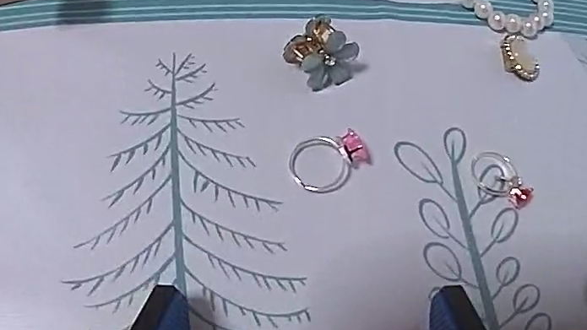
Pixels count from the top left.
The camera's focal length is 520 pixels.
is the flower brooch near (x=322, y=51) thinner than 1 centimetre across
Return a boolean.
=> False
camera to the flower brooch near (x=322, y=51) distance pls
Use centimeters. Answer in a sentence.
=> The camera sees the flower brooch near (x=322, y=51) at a depth of 16.3 centimetres.
